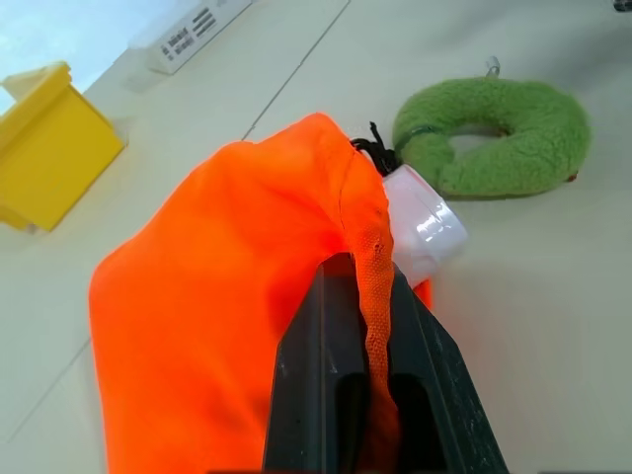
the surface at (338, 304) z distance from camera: 6.9 cm
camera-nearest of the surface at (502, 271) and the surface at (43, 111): the surface at (502, 271)
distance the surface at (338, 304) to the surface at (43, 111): 32.9 cm
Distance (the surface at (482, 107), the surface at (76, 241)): 28.7 cm
